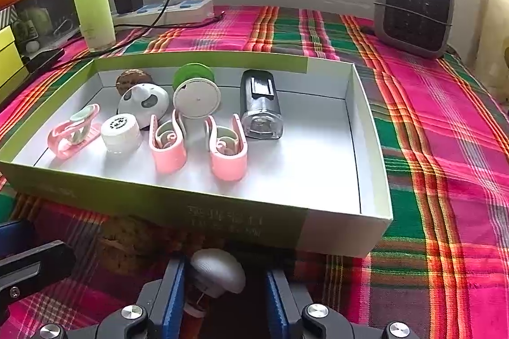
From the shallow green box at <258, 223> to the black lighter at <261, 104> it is 3.5 in.
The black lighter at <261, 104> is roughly 1.0 in across.
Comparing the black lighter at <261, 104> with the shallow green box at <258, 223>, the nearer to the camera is the shallow green box.
